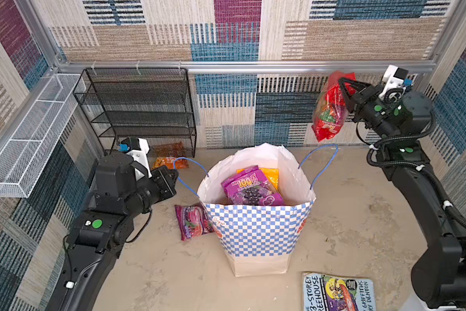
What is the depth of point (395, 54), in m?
0.980
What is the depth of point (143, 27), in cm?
88.0
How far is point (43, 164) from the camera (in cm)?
73.4
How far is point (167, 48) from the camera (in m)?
0.936
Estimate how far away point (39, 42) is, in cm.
87.5
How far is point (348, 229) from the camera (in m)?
1.004
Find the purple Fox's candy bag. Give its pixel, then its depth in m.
(193, 222), 0.980 m
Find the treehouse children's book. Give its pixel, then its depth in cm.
(328, 298), 83.0 cm
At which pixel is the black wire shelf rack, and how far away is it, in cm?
(154, 106), 111.7 cm
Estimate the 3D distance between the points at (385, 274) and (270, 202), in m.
0.422
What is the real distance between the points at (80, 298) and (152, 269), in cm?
50.7
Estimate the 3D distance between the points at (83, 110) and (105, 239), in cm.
80.8
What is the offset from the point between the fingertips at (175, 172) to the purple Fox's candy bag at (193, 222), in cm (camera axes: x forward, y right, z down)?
26.6, 0.7, 15.9
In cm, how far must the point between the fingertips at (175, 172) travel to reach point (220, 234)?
20.7
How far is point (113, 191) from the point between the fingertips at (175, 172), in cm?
22.7
